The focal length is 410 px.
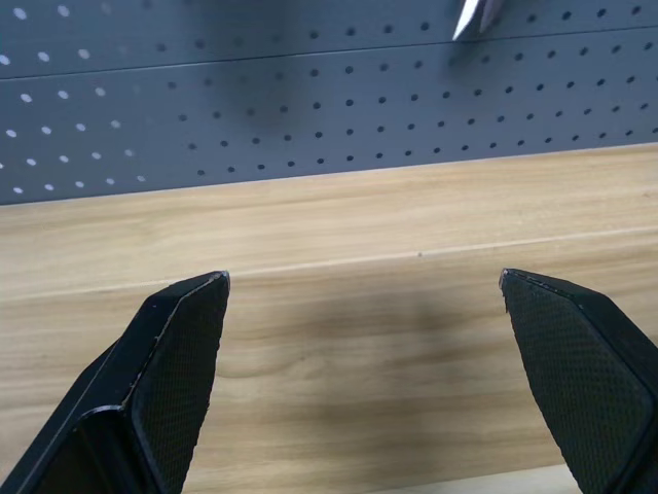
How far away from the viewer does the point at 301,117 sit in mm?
307

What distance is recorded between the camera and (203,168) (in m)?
0.331

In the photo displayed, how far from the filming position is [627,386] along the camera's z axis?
0.202 feet

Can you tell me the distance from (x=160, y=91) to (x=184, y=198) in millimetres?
87

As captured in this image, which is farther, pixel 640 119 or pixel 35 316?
pixel 640 119

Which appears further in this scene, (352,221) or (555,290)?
(352,221)

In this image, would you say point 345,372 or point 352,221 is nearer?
point 345,372

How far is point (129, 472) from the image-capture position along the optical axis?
0.061 m

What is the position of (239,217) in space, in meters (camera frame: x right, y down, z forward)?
(-0.068, -0.025, 0.314)

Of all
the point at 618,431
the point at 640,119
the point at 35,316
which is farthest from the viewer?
the point at 640,119

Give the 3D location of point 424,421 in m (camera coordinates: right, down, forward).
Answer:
(0.049, 0.087, 0.204)

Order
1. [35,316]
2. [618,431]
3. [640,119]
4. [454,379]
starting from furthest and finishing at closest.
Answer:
[640,119]
[35,316]
[454,379]
[618,431]

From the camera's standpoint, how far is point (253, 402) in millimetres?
214

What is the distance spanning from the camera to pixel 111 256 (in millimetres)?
292

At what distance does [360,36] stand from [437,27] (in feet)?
0.169

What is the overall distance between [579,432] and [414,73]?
0.269m

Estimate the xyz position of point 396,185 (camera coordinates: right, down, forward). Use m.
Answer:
(0.057, -0.053, 0.334)

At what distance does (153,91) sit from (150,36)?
37mm

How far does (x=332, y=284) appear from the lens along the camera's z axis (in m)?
0.265

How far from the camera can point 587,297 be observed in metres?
0.076

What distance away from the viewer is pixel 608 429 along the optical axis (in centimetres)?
6.6

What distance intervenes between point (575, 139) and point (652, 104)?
2.34 inches

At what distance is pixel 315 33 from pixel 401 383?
0.223 metres
